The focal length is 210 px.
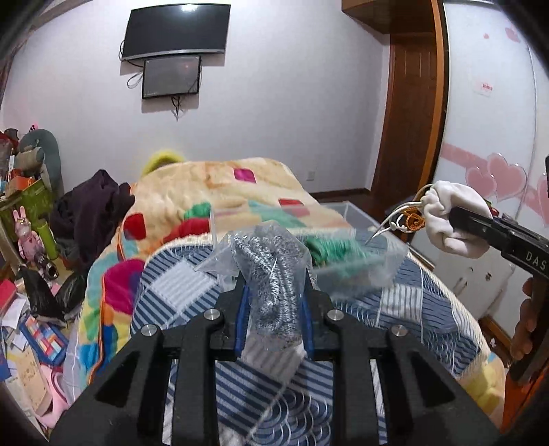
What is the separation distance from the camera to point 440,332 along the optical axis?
0.20m

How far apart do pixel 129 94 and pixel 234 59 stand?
0.79m

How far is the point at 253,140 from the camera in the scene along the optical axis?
61.62 inches

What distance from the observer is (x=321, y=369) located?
17.7cm

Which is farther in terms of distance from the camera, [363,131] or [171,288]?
[363,131]

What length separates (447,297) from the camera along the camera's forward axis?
262 mm

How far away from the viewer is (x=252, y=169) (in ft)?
2.82

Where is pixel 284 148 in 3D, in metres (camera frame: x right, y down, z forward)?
(0.080, -0.619, 1.711)

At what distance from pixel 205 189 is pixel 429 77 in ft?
7.08

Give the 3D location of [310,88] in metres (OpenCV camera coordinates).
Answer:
(0.301, -1.131, 1.519)

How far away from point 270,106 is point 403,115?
1.36 meters

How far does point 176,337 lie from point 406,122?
2.33 metres

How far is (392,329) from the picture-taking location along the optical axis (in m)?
0.06

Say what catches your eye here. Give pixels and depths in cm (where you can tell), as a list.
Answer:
- colourful blanket [212,192]: 68.3 cm
- clear plastic bin [360,254]
- blue-and-white patterned cover [274,394]: 15.1 cm

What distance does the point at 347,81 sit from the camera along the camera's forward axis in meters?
1.60

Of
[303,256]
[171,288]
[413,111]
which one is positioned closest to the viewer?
[303,256]

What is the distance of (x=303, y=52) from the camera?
1317mm

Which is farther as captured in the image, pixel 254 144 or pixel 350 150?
pixel 350 150
